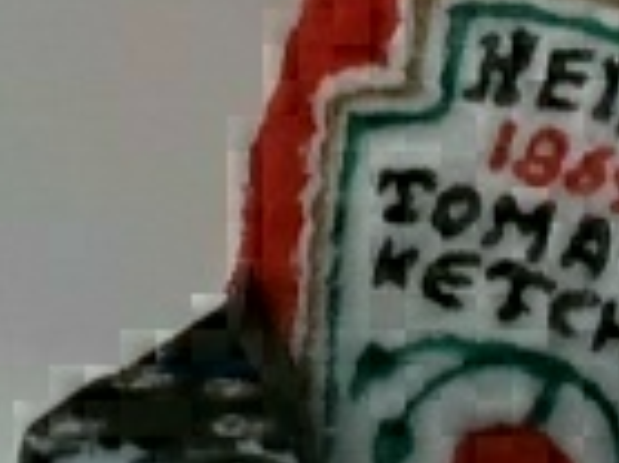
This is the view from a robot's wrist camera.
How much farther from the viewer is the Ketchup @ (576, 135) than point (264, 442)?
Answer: 0.022 meters
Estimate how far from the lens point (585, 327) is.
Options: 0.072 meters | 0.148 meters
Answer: 0.148 meters
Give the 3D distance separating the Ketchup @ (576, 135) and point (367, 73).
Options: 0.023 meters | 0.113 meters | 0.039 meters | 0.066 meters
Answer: 0.023 meters
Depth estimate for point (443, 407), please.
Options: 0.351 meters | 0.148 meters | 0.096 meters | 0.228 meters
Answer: 0.148 meters
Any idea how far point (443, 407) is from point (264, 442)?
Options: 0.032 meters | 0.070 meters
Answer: 0.032 meters
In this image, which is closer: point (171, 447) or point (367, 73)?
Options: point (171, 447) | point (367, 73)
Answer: point (171, 447)
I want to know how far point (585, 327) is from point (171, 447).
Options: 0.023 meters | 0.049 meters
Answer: 0.049 meters
